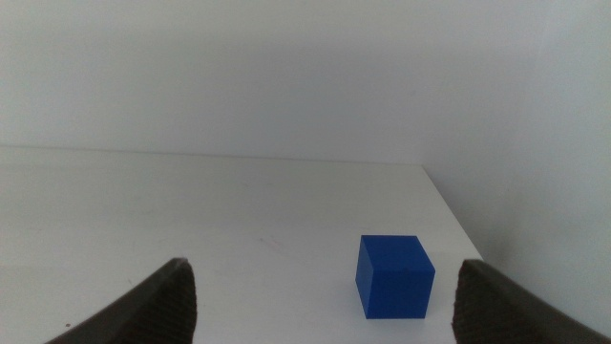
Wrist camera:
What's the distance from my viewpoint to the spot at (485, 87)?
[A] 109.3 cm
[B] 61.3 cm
B

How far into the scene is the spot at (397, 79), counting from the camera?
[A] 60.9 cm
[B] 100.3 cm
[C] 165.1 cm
A

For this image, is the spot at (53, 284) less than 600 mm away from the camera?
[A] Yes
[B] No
A

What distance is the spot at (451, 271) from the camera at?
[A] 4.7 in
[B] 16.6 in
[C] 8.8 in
B

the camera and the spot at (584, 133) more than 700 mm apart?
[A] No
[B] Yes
A

